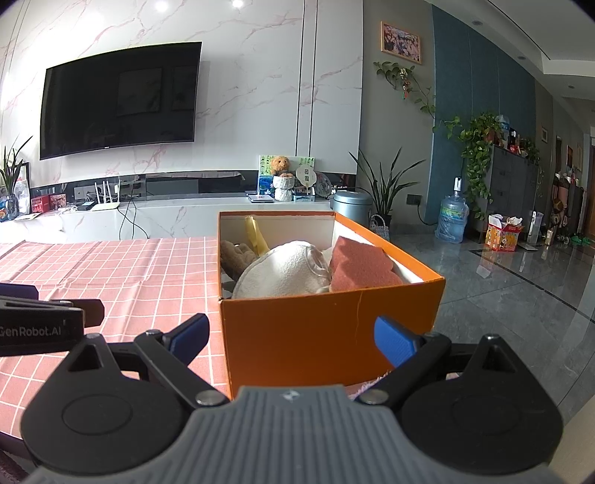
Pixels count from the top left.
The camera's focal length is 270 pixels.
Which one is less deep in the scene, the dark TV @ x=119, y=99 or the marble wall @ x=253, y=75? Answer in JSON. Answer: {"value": "dark TV"}
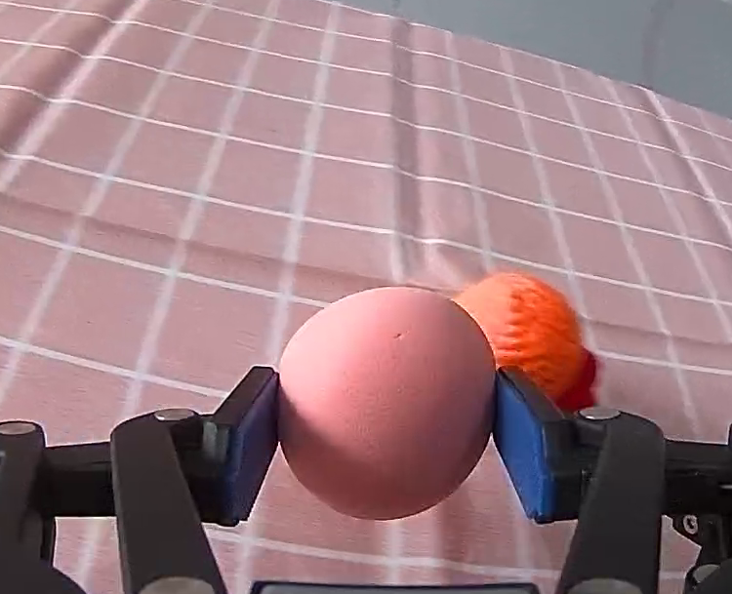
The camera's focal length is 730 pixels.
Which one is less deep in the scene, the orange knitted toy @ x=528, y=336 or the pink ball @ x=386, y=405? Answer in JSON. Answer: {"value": "pink ball"}
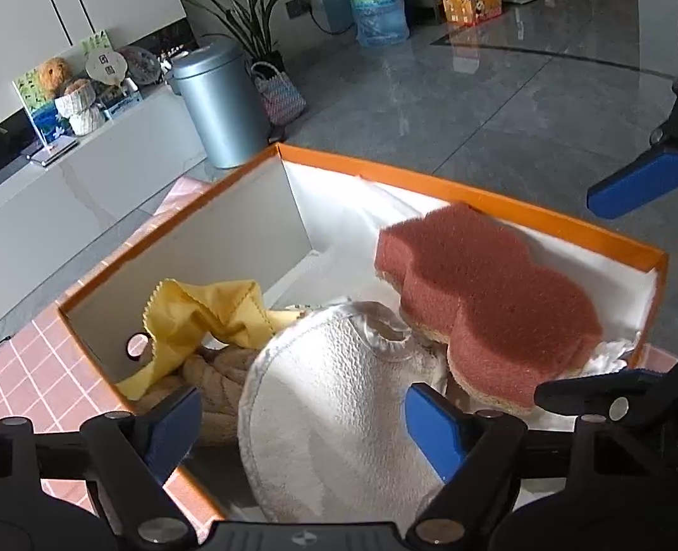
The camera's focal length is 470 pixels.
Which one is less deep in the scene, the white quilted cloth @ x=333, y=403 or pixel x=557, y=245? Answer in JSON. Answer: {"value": "white quilted cloth @ x=333, y=403"}
